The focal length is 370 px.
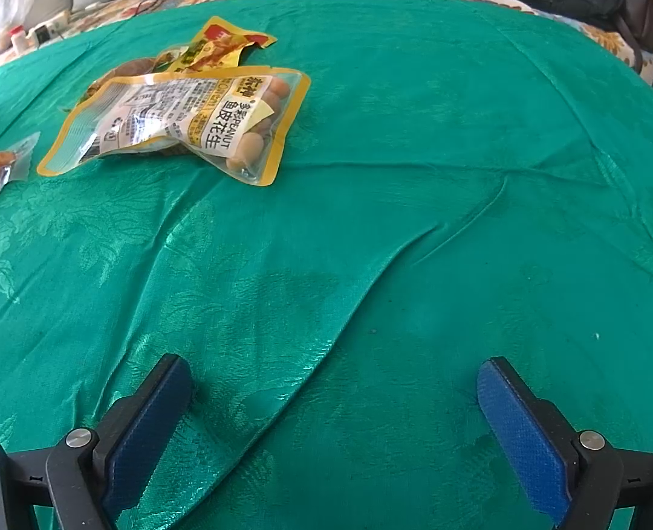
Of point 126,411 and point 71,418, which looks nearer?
point 126,411

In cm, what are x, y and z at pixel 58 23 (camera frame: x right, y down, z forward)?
(-80.2, -71.3, 71.6)

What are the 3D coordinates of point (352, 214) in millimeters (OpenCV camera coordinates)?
(11, -21, 156)

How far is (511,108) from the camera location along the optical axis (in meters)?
0.211

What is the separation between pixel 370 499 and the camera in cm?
9.3

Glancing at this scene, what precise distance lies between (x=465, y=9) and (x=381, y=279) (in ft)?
1.406

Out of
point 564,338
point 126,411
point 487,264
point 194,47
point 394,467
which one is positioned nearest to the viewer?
point 126,411

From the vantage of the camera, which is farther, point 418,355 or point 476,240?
point 476,240

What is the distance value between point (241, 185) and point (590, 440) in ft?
0.542

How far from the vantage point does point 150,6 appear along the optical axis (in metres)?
0.695

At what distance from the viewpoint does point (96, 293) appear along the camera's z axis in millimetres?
135

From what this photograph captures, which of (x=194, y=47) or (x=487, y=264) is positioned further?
(x=194, y=47)

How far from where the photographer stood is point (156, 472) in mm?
96

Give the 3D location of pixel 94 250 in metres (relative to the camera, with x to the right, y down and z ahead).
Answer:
(-0.107, -0.006, 0.148)

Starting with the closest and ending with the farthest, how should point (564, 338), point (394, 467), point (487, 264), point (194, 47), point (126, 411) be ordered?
point (126, 411)
point (394, 467)
point (564, 338)
point (487, 264)
point (194, 47)

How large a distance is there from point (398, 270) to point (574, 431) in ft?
0.284

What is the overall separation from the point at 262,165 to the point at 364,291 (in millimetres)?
76

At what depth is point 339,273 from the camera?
0.139m

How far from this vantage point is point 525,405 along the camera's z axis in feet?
0.262

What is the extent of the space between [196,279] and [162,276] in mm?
15

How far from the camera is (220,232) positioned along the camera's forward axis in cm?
15.2

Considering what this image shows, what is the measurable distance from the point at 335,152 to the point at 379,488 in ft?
0.492

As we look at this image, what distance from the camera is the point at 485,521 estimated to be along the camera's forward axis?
8.5cm
